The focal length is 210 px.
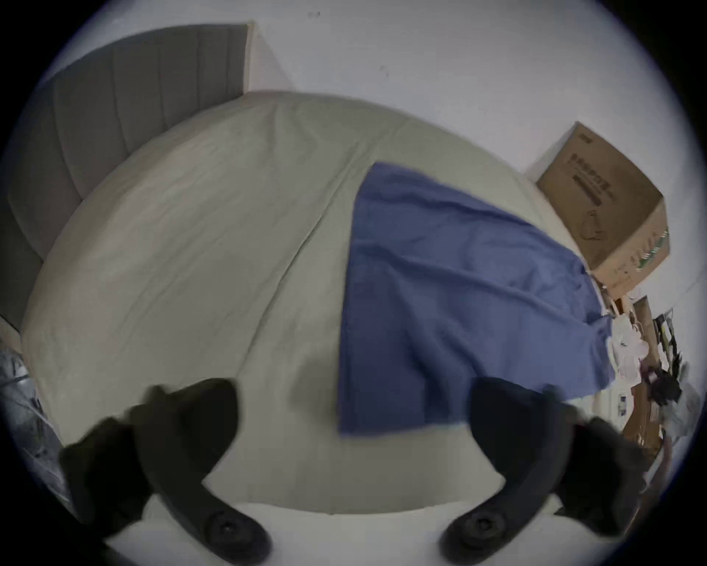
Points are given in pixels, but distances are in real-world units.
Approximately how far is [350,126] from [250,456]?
0.57 m

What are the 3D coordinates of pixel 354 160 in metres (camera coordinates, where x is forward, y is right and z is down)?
(0.299, 0.000, -0.199)

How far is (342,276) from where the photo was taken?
17.8cm

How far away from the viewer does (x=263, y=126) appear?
33.2 cm

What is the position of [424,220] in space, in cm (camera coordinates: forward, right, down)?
(24.8, 9.0, -8.0)

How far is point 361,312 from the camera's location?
0.540 feet

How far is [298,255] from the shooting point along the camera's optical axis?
0.592 ft

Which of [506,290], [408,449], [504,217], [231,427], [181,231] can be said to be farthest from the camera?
[504,217]

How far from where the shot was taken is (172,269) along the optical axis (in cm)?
14.4

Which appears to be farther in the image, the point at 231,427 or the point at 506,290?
the point at 506,290

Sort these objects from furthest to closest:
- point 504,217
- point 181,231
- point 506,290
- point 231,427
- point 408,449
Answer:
point 504,217 → point 506,290 → point 181,231 → point 408,449 → point 231,427

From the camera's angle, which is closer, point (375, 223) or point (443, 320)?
point (443, 320)

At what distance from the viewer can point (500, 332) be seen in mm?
183

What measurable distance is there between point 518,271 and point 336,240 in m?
0.27

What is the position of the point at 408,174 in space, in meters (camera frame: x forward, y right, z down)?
(0.286, 0.083, -0.167)

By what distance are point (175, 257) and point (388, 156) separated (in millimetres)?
364

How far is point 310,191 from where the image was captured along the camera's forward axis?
0.758 ft

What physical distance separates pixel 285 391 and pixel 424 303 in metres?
0.14

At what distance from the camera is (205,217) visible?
181mm

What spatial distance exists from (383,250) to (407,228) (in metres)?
0.05

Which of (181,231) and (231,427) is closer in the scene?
(231,427)

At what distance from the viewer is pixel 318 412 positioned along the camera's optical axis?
12.0 cm

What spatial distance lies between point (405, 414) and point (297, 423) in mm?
75
